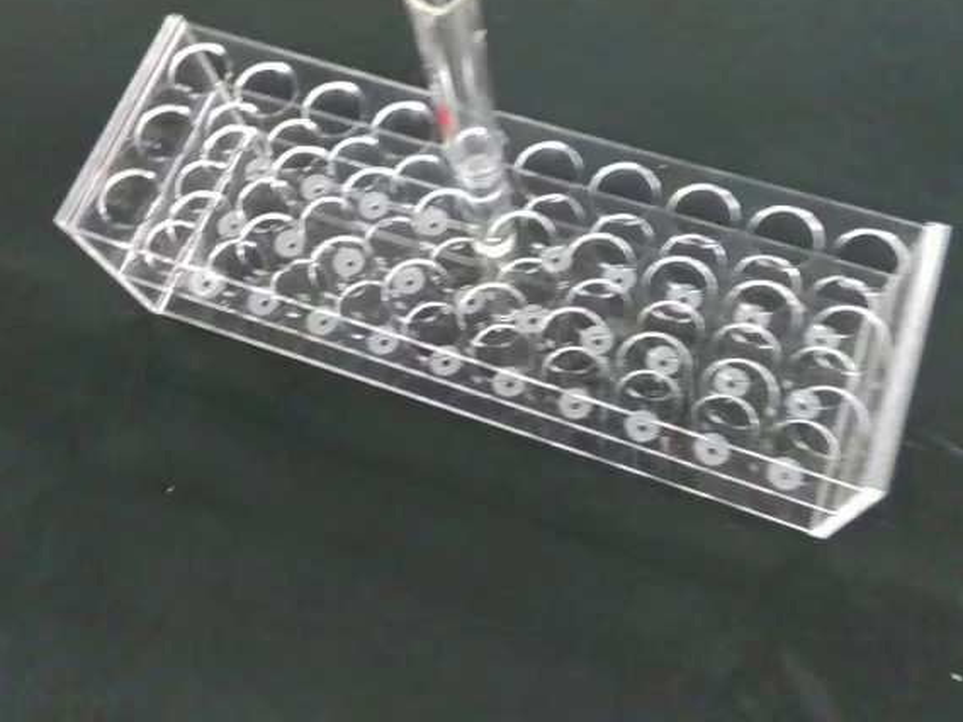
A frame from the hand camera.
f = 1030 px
Query: Along whichever side is longest, how long is the rack?
Result: 24.9 centimeters
Query: What's the depth of the rack in this frame?
Result: 36.7 centimeters
Query: Find the distance between the test tube and the camera.
Result: 27.0 centimeters
